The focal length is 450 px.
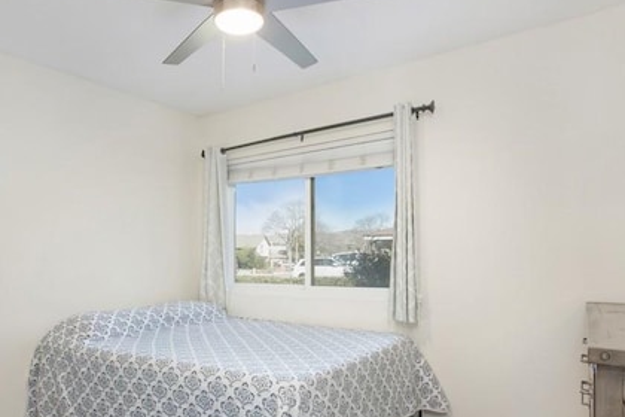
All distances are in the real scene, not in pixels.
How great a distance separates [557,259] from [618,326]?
1106 millimetres

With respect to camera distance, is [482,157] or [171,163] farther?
[171,163]

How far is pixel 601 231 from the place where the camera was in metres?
2.60

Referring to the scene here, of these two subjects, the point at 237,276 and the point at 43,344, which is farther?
the point at 237,276

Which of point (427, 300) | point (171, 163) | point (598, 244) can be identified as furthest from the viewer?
point (171, 163)

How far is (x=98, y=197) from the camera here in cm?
339

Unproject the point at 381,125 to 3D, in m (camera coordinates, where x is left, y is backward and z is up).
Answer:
(-0.48, -3.34, 0.58)

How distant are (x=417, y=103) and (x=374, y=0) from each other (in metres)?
0.91

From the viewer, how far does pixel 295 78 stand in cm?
349

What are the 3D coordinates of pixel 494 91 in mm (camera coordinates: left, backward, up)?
(-1126, -2989, 716)

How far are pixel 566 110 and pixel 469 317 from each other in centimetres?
134

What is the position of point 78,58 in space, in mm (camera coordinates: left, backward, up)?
(1614, -3026, 1016)

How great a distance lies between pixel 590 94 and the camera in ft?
8.91

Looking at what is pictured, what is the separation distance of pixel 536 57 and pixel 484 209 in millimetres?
934

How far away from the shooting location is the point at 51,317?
295 centimetres

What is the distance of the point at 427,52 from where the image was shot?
10.3 feet

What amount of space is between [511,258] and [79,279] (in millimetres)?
2986

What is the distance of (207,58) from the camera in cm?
310

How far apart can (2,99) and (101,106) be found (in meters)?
0.74

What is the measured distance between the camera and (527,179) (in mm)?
2830

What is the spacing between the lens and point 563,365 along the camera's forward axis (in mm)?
2628

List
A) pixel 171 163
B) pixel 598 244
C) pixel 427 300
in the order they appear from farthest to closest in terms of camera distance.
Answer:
pixel 171 163 → pixel 427 300 → pixel 598 244
